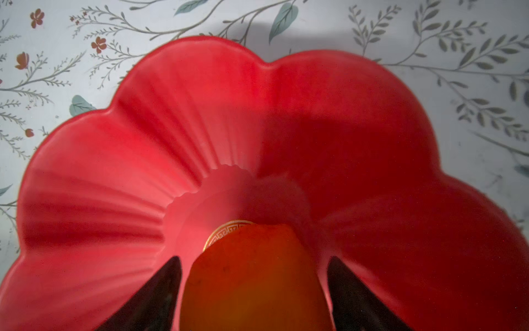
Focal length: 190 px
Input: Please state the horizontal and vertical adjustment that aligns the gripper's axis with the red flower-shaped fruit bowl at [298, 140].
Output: Go 3 cm to the right and 5 cm up.
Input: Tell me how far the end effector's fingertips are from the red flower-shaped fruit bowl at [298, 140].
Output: Around 7 cm, I'd say.
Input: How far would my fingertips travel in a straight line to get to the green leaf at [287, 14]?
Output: 16 cm away.
